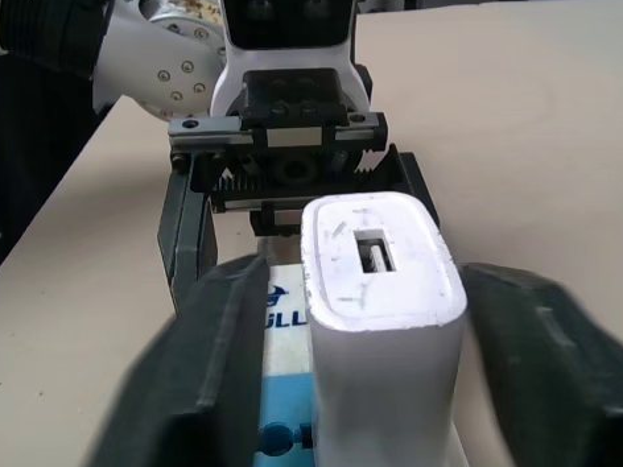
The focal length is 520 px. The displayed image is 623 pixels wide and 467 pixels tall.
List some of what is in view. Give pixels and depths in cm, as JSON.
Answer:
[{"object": "charger", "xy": [376, 289], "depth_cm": 8.4}]

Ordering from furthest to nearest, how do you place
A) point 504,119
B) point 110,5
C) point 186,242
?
1. point 504,119
2. point 110,5
3. point 186,242

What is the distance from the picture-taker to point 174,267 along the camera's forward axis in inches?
5.64

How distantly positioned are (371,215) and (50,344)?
0.166m

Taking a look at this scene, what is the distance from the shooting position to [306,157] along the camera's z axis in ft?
0.572

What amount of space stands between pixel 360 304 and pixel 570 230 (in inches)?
7.90

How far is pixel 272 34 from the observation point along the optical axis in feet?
0.577

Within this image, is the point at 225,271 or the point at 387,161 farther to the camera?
the point at 387,161

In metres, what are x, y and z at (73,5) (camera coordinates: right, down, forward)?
(-0.106, -0.102, 0.231)

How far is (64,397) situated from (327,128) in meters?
0.134

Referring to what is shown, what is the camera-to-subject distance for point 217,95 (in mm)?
197

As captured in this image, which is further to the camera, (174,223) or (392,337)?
(174,223)

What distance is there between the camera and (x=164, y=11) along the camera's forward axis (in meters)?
0.242

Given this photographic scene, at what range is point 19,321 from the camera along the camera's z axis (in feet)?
0.731

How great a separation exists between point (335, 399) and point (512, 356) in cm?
2.9

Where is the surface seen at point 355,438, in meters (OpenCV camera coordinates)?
(0.008, 0.036, 0.091)

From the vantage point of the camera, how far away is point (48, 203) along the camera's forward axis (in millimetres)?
303

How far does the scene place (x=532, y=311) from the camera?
0.245 ft
